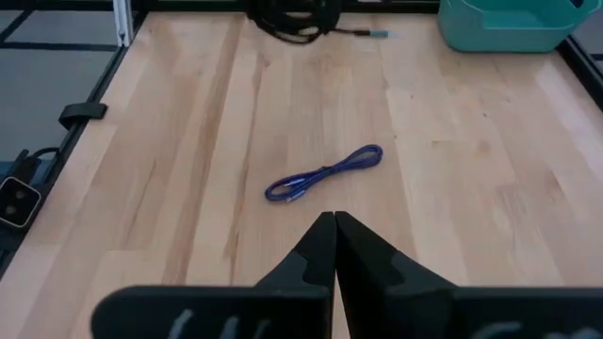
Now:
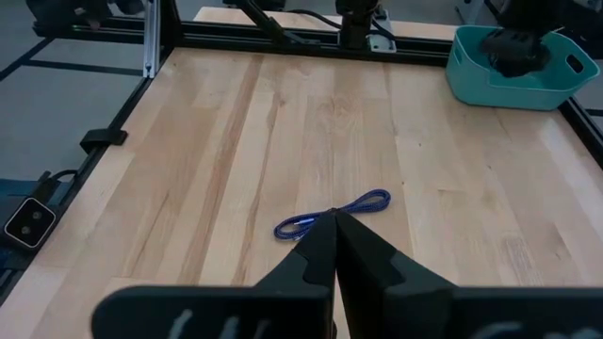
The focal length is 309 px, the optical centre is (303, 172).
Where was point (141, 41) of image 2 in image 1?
[111, 8]
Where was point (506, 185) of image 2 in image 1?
[501, 132]
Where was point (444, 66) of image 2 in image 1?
[436, 12]
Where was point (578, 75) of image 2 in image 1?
[577, 10]
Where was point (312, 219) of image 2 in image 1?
[302, 180]
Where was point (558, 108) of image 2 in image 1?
[556, 49]
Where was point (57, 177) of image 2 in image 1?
[37, 155]
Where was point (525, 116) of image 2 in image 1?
[521, 60]
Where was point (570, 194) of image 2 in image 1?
[567, 137]
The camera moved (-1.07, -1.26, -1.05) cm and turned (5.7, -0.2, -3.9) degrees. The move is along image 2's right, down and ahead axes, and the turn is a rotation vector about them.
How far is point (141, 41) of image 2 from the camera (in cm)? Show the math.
Match in image 1: (111, 8)
Lens distortion: small
Without the rotation = (111, 8) rotated by (-5.7, 0.2, 3.9) degrees = (132, 34)
Shift in x = 132 - 141 = -9 px, too small to triangulate
Depth by eye: about 61.5 cm
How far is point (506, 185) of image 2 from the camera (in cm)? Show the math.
Match in image 1: (501, 132)
Lens distortion: small
Without the rotation = (501, 132) rotated by (-5.7, 0.2, 3.9) degrees = (503, 176)
Shift in y = 176 - 185 = -9 px, too small to triangulate
Depth by eye: about 41.6 cm
